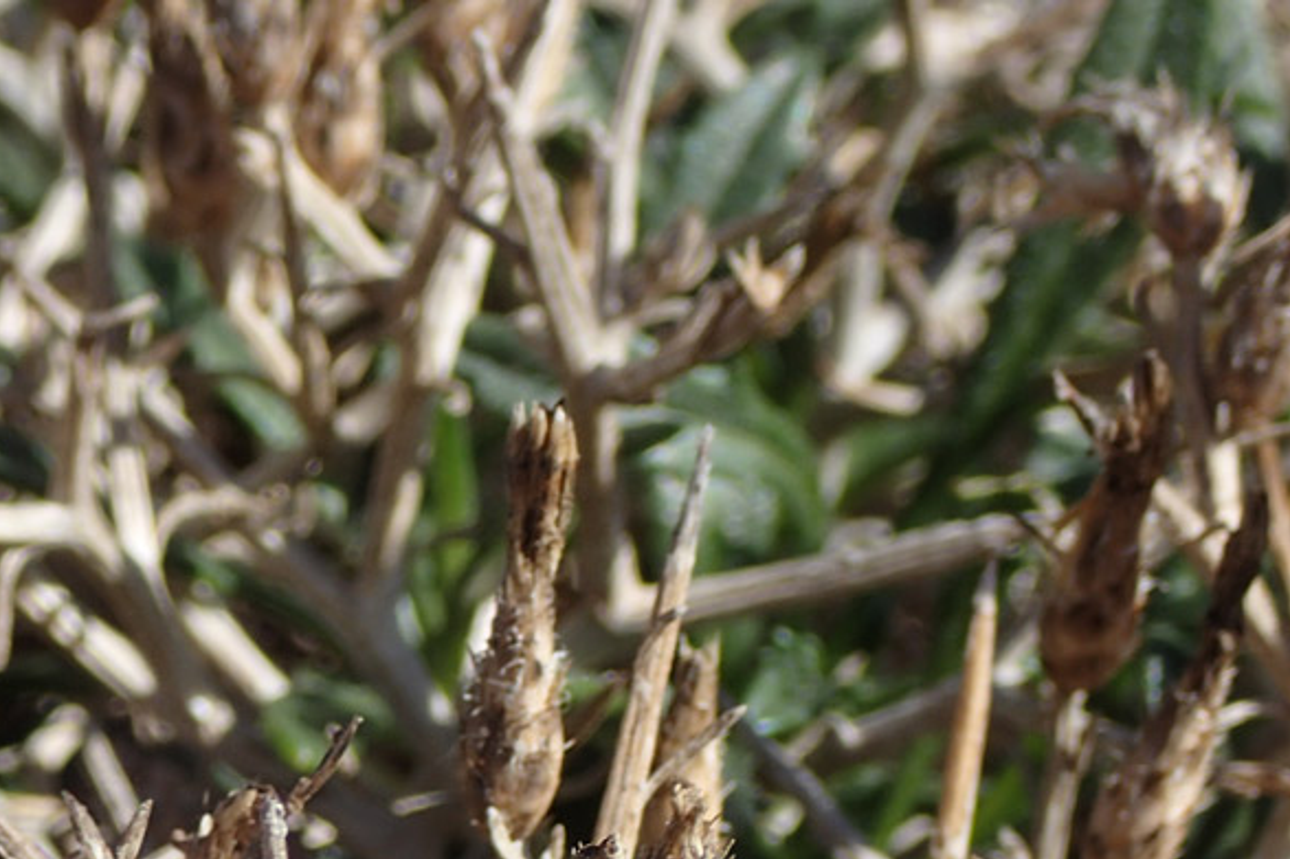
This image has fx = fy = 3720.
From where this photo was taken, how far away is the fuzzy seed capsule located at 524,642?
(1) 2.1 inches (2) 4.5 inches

(2) 4.5 inches

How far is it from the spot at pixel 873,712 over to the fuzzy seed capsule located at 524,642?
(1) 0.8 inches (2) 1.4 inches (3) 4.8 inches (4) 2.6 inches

(2) 1.4 inches

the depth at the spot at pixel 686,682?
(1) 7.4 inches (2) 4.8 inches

(2) 4.8 inches

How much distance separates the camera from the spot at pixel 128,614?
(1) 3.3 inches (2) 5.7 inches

(2) 5.7 inches

